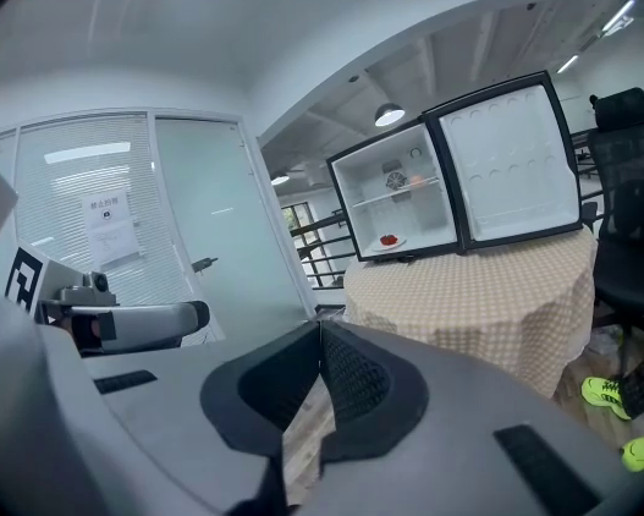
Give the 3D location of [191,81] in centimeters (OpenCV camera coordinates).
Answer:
(-139.2, -179.7, 116.0)

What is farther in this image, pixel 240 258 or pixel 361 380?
pixel 240 258

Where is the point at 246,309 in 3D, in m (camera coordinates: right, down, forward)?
(-0.679, 0.480, 1.599)

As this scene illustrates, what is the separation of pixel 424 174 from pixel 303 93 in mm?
1484

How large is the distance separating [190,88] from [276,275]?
2.193 meters

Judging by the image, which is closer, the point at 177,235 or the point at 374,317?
the point at 374,317

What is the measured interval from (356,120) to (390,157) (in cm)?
392.3

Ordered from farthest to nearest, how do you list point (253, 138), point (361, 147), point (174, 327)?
point (253, 138)
point (361, 147)
point (174, 327)

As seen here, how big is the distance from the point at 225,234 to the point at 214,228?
0.111 meters

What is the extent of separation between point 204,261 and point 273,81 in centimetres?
200.1

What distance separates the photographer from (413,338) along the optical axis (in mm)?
392

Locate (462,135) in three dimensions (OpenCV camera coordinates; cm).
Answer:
(40.4, -33.5, 37.9)

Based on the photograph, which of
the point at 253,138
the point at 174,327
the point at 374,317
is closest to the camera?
the point at 174,327

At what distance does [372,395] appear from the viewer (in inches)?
2.72

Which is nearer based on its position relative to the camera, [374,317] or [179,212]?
[374,317]

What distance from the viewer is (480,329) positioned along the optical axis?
294 millimetres

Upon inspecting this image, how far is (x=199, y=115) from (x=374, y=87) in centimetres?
331.1

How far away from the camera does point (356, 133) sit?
3.808 m

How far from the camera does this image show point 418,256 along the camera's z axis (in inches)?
27.68

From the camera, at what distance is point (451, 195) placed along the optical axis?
48.4cm

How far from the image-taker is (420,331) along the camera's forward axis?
0.376 metres

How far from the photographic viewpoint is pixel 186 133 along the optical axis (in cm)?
123.1

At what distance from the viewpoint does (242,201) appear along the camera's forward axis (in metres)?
1.661
